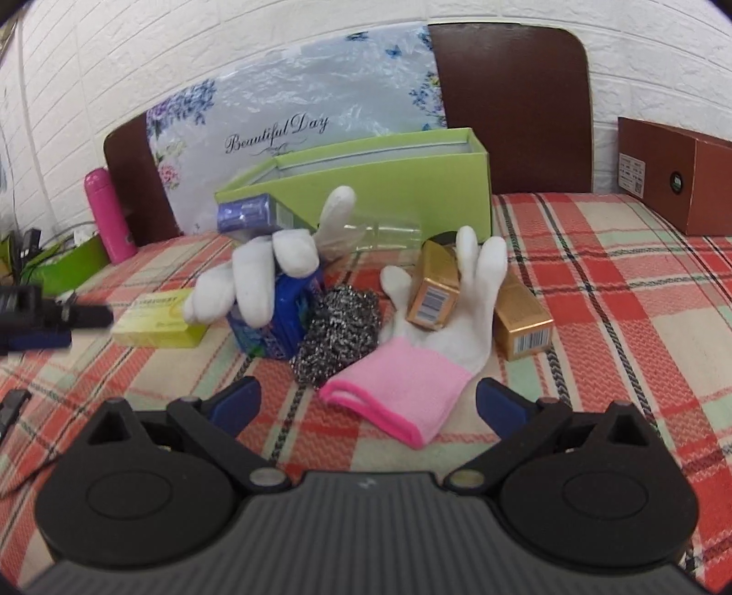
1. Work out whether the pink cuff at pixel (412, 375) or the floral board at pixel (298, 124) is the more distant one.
floral board
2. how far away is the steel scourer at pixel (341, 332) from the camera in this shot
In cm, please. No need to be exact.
20
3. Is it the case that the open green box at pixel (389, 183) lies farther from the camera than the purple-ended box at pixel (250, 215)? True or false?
True.
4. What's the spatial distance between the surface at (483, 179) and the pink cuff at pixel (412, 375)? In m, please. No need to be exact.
0.19
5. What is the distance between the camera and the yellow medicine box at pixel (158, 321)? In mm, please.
270
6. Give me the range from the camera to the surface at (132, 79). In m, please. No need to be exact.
0.42
